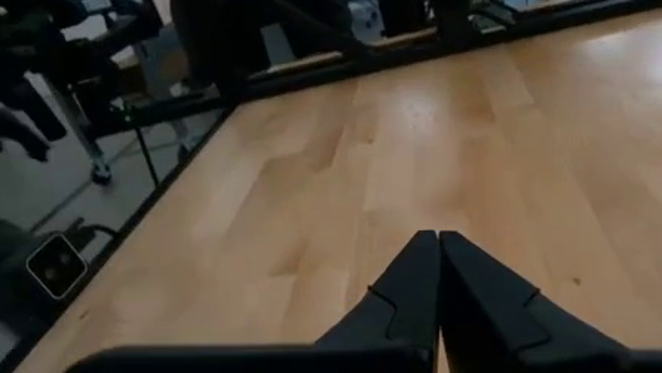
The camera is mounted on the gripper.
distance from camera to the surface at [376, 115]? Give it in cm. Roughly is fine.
~58 centimeters.

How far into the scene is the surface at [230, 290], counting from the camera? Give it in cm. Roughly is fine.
~37 centimeters.

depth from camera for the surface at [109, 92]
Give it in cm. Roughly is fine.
~84 centimeters.

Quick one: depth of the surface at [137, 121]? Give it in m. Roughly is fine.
~0.86 meters.

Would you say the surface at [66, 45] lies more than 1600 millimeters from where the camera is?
Nope.

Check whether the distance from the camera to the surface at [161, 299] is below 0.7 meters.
Yep.

